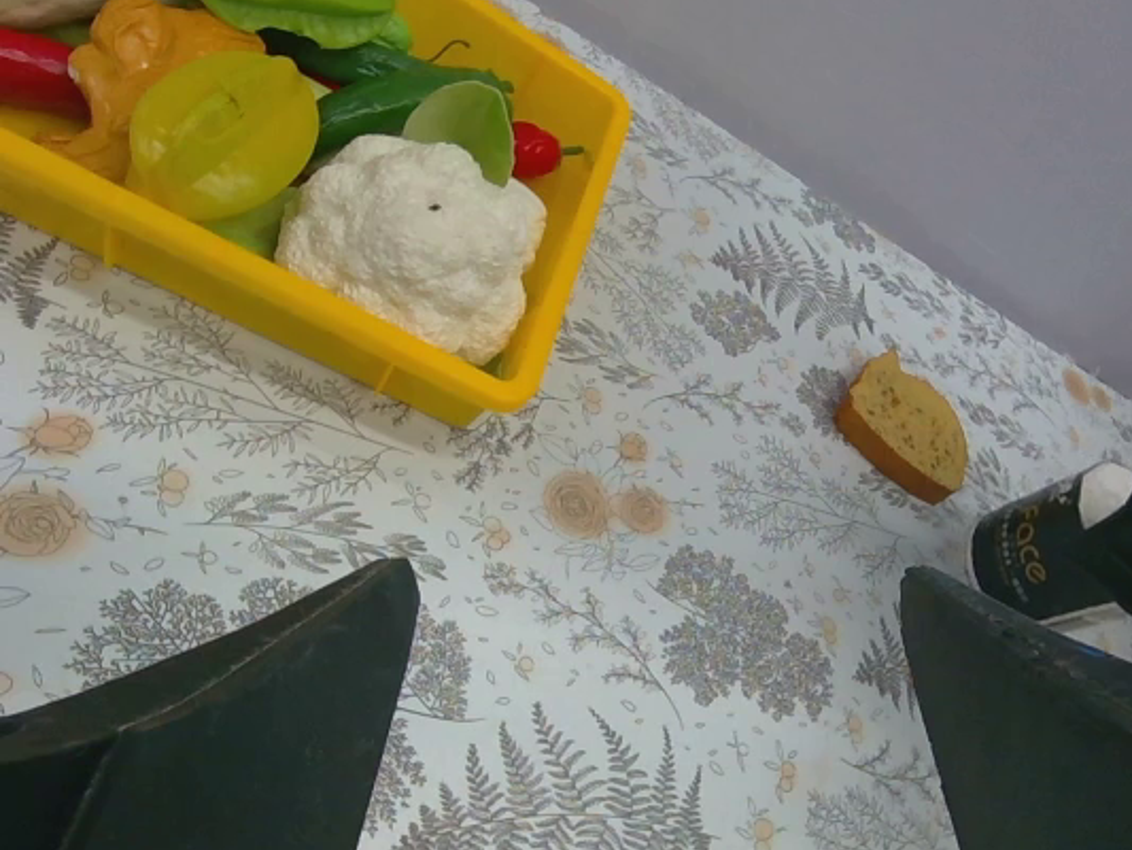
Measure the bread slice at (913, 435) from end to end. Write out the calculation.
Physical size: about 10.8 cm
Edges: (856, 382), (961, 479)
Size in pixels = sqrt((961 - 856)^2 + (479 - 382)^2) = 143 px
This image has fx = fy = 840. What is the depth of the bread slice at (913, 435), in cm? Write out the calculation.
Depth = focal length * physical size / size in pixels = 840 * 10.8 / 143 = 63.4 cm
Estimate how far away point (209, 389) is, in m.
0.37
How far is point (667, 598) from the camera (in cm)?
46.0
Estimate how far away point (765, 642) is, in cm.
48.4
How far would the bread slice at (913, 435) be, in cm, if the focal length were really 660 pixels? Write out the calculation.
Depth = focal length * physical size / size in pixels = 660 * 10.8 / 143 = 49.8 cm
